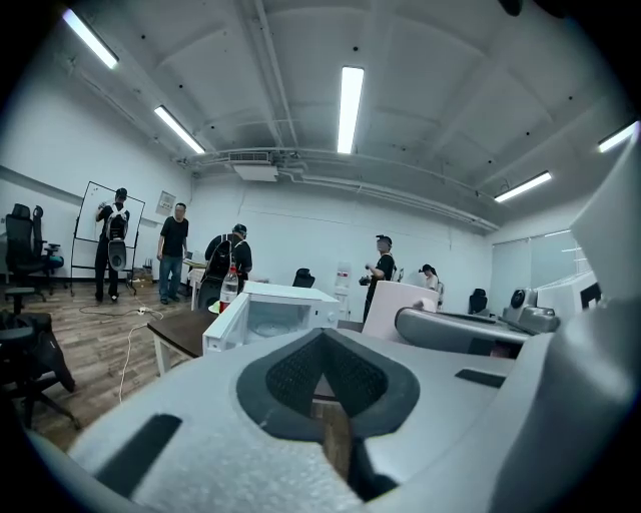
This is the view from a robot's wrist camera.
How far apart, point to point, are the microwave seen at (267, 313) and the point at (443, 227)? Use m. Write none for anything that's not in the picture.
4.06m
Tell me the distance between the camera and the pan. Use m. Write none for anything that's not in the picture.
none
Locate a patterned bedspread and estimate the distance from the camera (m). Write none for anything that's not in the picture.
none
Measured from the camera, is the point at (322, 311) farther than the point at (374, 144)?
no
